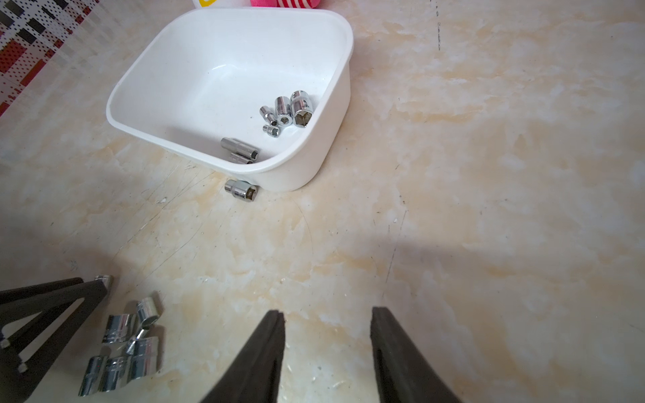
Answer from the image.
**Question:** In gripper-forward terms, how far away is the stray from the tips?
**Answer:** Roughly 13.8 cm.

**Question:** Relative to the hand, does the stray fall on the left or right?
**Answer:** Easy: left.

